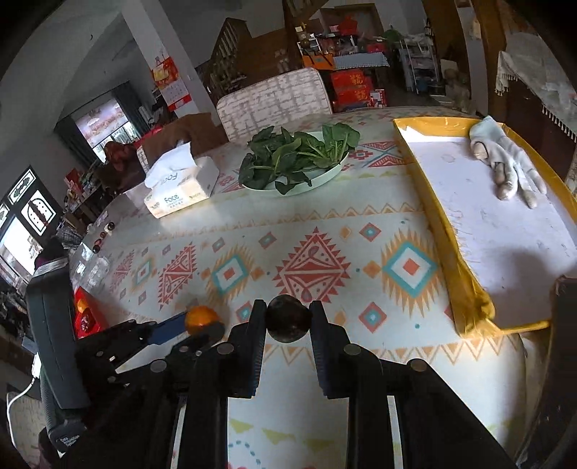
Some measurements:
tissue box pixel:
(180, 189)
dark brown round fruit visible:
Yes.
